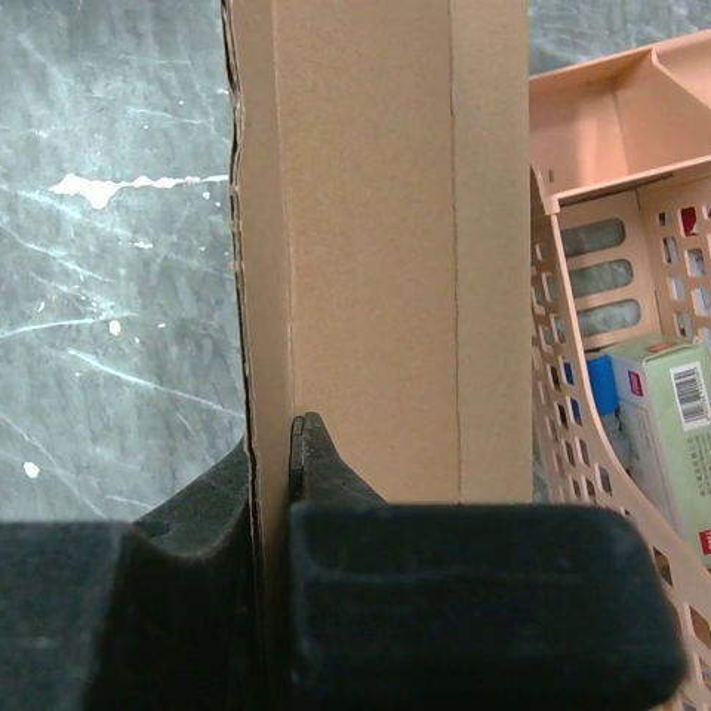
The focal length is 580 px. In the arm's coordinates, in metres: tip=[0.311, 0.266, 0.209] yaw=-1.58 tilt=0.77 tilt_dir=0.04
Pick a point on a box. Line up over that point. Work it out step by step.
Box: pixel (379, 181)
Spot straight below the gripper: (314, 383)
Offset right in the image ≈ 0.021 m
Offset up in the image ≈ 0.069 m
Image right, in the arm's axes = (cos(yaw), sin(yaw)) = (cos(-1.58), sin(-1.58)) = (-0.009, -1.000)
Image up, in the arm's axes = (-sin(yaw), cos(yaw)) = (1.000, -0.009)
Move = offset right × image right + offset up × image up = 0.021 × (-0.009, -1.000) + 0.069 × (1.000, -0.009) = (0.069, -0.022) m
New position = tip + move = (0.311, 0.266) + (0.069, -0.022) = (0.380, 0.244) m
Length of the move = √(0.069² + (-0.022)²) = 0.072 m
Already lined up (within 0.02 m)? 0.072 ≥ 0.02, so no
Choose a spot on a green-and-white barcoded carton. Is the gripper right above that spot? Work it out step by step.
Green-and-white barcoded carton: pixel (665, 376)
Spot straight below the gripper: (314, 383)
Offset right in the image ≈ 0.168 m
Offset up in the image ≈ -0.009 m
Image right, in the arm's axes = (cos(yaw), sin(yaw)) = (cos(-1.58), sin(-1.58)) = (-0.009, -1.000)
Image up, in the arm's axes = (-sin(yaw), cos(yaw)) = (1.000, -0.009)
Move = offset right × image right + offset up × image up = 0.168 × (-0.009, -1.000) + (-0.009) × (1.000, -0.009) = (-0.011, -0.168) m
New position = tip + move = (0.311, 0.266) + (-0.011, -0.168) = (0.300, 0.098) m
Length of the move = √((-0.011)² + (-0.168)²) = 0.168 m
Lined up (within 0.02 m)? 0.168 ≥ 0.02, so no
